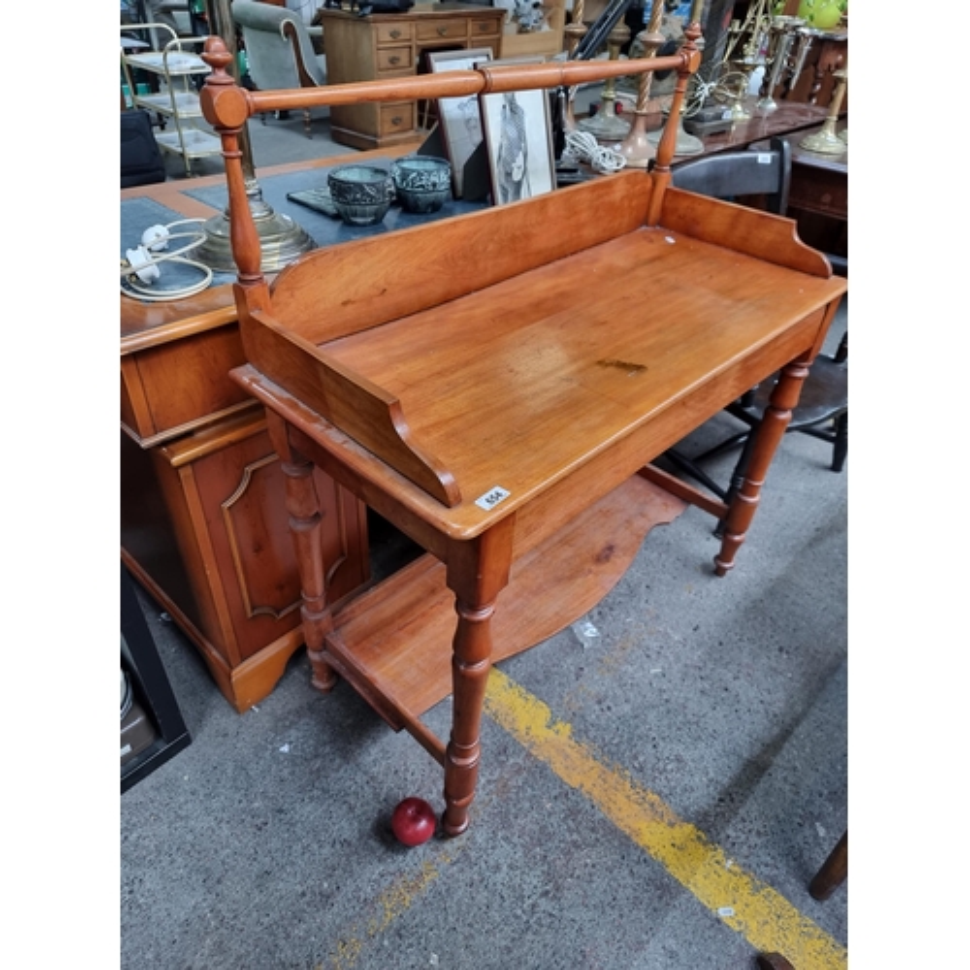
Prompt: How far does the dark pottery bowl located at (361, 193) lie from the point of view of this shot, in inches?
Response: It's about 70.0 in away.

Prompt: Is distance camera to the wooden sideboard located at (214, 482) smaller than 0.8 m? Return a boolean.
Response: false

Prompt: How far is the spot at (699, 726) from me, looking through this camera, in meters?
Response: Maybe 2.038 m.

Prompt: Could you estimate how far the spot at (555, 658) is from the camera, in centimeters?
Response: 216.8 cm.

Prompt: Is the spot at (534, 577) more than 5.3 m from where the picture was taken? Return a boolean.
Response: false

